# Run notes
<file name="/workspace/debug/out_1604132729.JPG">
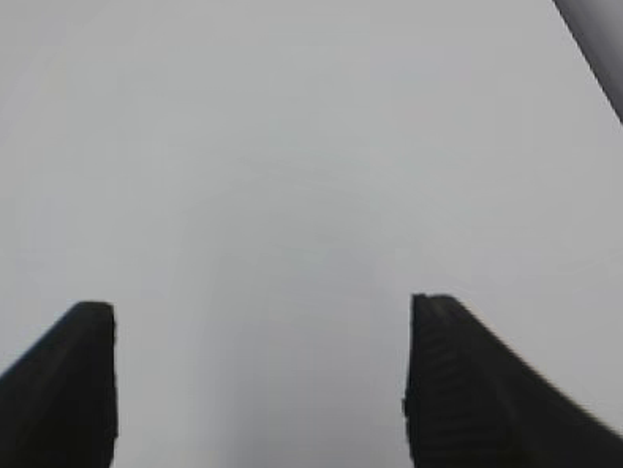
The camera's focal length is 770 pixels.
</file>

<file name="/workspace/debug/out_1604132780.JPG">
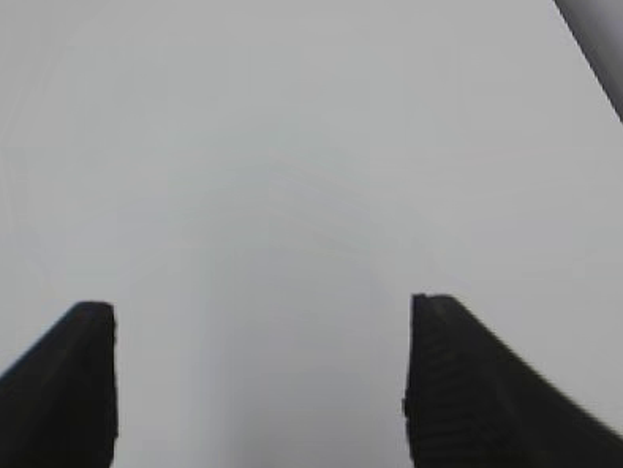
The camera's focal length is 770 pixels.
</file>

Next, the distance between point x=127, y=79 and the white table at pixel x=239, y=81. 0.069 meters
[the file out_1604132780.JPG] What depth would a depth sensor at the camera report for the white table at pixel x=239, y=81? 0.471 meters
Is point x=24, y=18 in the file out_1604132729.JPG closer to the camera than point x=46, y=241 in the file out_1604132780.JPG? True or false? False
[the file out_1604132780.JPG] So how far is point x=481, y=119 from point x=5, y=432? 0.413 meters
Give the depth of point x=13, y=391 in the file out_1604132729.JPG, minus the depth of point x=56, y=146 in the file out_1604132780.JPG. -0.350 meters
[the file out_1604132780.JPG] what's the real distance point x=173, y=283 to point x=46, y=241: 0.073 meters
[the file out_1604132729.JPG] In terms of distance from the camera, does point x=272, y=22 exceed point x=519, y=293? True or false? True
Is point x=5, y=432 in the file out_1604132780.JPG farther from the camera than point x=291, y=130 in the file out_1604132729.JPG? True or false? False
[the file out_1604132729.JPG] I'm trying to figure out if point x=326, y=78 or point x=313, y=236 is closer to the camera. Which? Point x=313, y=236
